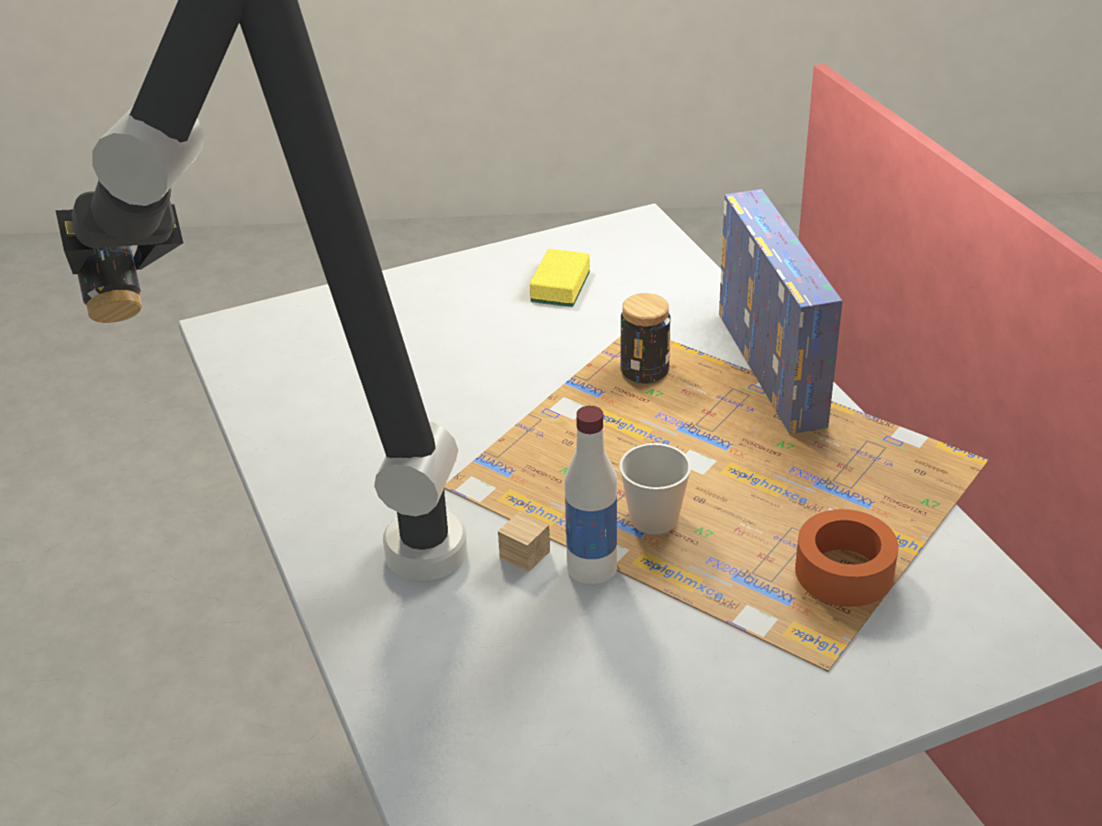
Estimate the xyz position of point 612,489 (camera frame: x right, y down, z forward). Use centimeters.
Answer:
(6.9, 8.6, 164.2)

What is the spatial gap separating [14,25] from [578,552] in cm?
289.1

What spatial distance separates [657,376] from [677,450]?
25.8 cm

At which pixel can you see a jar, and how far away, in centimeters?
[645, 338], 197.2 centimeters

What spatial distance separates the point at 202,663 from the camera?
291.4 cm

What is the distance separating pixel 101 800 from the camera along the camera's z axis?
2654mm

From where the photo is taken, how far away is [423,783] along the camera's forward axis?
4.920ft

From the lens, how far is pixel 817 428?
1932 mm

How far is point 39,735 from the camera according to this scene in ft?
9.117

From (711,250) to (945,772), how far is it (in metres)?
1.847

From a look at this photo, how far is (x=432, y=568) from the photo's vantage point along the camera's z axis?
1718mm

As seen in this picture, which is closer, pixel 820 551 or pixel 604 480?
pixel 604 480

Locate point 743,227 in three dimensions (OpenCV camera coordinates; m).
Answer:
(0.260, -0.251, 1.974)

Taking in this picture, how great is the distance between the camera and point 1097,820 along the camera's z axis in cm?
223.2

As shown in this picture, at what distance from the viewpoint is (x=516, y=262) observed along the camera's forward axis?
2.292 metres

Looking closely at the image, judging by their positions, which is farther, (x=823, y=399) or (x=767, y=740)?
(x=823, y=399)

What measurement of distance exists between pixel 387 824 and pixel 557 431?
644mm

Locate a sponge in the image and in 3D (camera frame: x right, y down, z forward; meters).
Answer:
(559, 277), at (0.013, -0.203, 2.189)

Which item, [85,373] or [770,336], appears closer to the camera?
[770,336]
